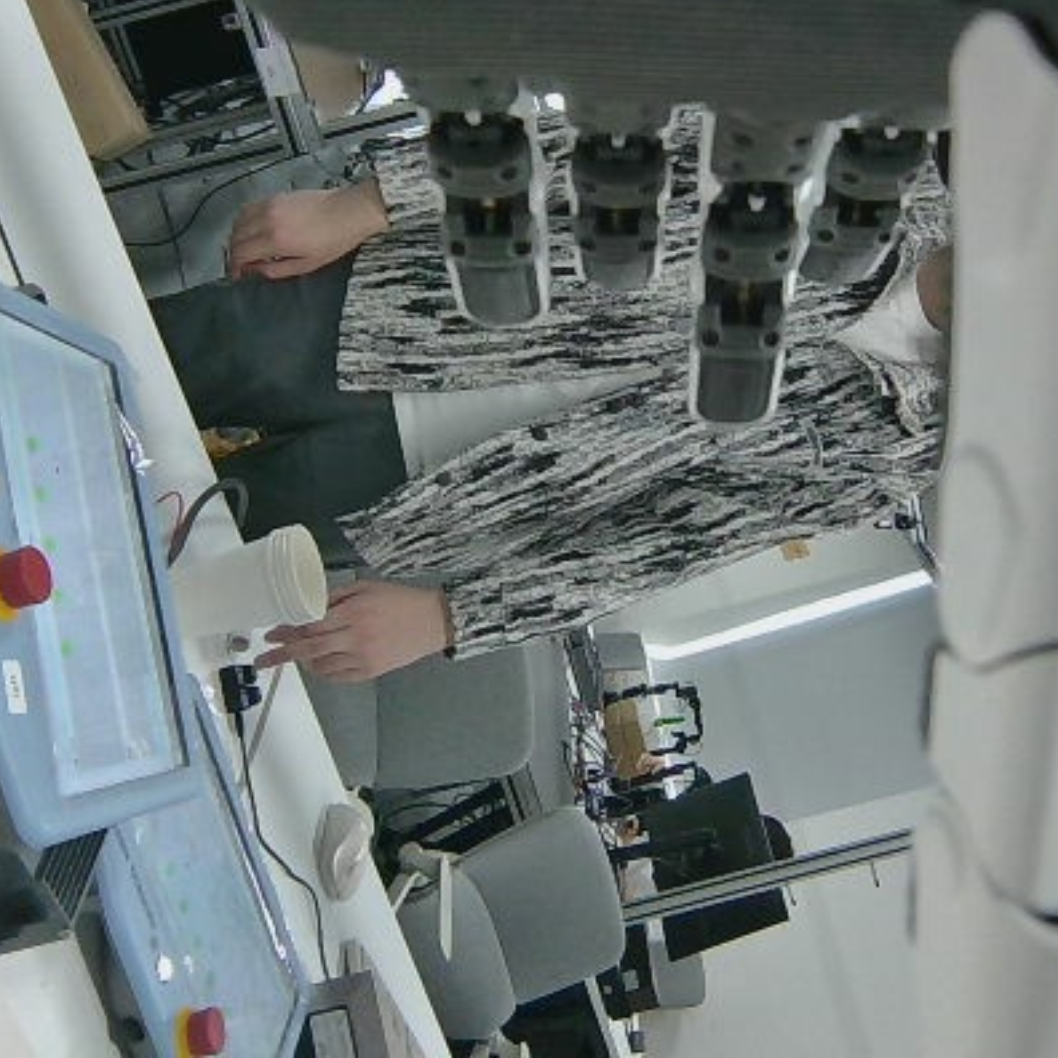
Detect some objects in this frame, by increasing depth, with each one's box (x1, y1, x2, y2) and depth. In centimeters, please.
1. white paper cup: [171, 526, 326, 636]; 99.6 cm
2. gray office chair: [398, 807, 625, 1039]; 246.8 cm

